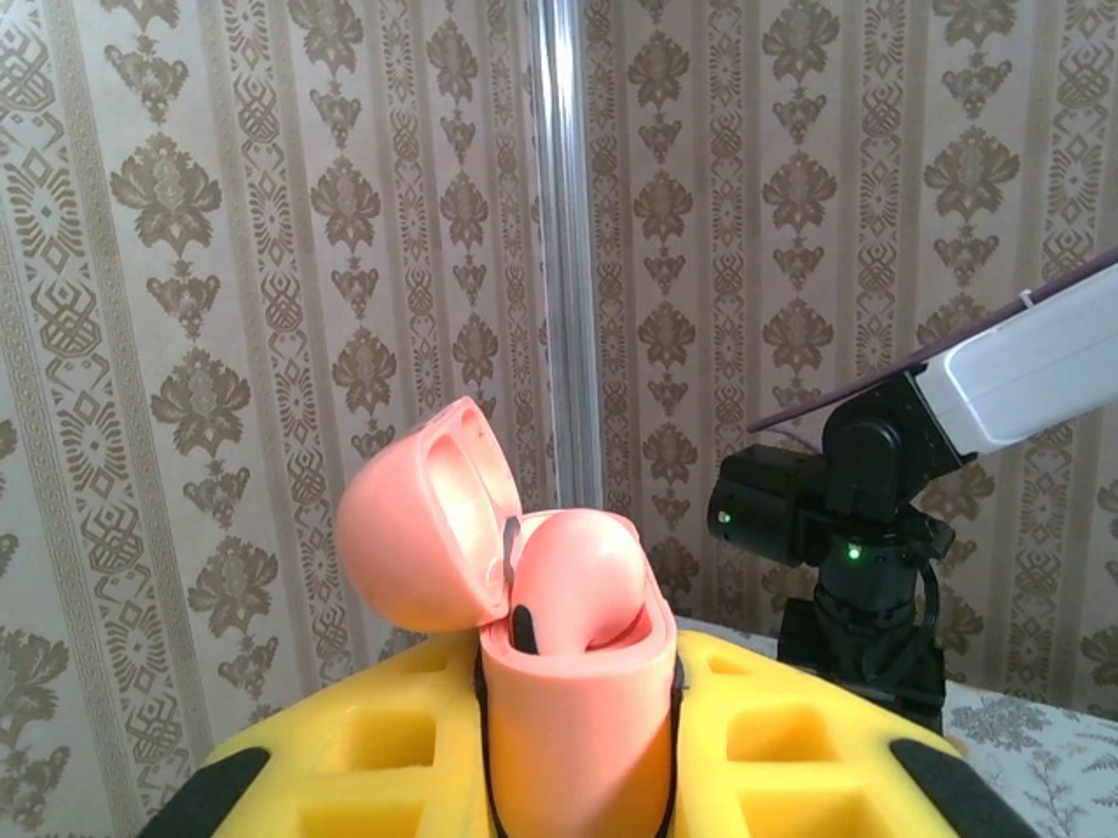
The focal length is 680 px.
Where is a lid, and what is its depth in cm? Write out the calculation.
Pixel: (420, 515)
Endpoints: (392, 443), (476, 625)
Size in the image = √((476 − 392)² + (625 − 443)²) = 200 px
True size ≈ 2.0 cm
Depth = focal length × true size / size in the image = 680 × 2.0 / 200 = 6.8 cm
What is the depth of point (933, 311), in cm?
59.6
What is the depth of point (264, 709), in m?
0.52
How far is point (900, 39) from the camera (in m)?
0.57
